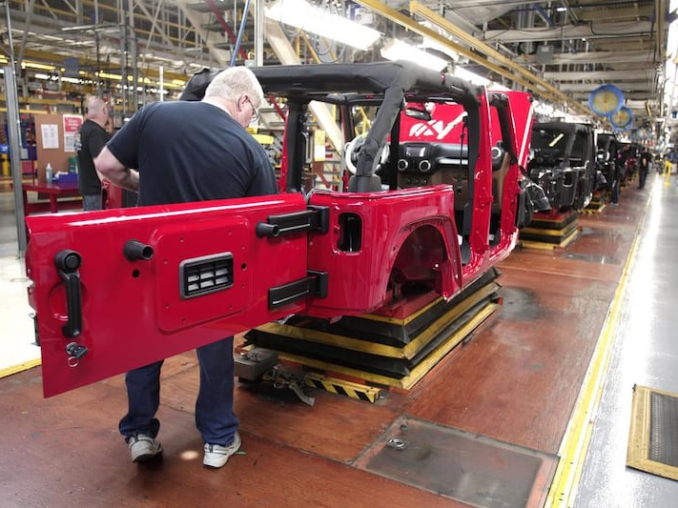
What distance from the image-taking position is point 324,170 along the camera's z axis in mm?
11833

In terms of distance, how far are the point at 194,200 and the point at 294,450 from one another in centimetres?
141

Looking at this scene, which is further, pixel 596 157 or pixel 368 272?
pixel 596 157

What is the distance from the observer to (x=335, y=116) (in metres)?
9.79

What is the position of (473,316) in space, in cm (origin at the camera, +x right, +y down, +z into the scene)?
(119, 56, 504)

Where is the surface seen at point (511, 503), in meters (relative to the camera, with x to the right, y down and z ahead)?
(0.79, 1.14, 2.61)

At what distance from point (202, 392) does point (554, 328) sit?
11.9 feet

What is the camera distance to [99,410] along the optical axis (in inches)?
132

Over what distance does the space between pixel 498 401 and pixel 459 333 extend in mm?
1021

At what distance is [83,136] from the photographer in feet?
19.6

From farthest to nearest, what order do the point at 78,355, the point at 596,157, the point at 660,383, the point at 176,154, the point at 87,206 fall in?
the point at 596,157 > the point at 87,206 > the point at 660,383 > the point at 176,154 > the point at 78,355

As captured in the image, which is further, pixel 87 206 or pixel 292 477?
pixel 87 206

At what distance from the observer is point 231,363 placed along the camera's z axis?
277 cm

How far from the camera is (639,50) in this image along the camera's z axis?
44.6 feet

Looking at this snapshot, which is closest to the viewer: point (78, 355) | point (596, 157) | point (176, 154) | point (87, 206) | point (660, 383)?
point (78, 355)

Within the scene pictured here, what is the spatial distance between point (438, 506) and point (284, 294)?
1.17 m

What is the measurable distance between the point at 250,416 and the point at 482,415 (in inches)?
55.3

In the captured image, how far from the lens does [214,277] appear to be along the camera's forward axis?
220cm

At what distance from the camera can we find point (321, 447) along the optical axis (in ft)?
9.91

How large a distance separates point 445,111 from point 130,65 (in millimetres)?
9908

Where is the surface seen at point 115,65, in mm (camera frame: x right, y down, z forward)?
(-6154, -5206, 15587)

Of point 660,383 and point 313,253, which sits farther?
point 660,383

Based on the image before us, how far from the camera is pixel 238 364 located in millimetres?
3674
